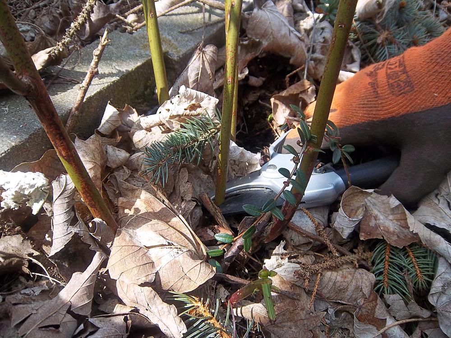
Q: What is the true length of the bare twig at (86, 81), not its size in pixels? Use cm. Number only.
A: 8.6
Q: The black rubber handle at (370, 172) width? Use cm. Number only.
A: 2.4
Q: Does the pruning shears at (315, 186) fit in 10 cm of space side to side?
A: yes
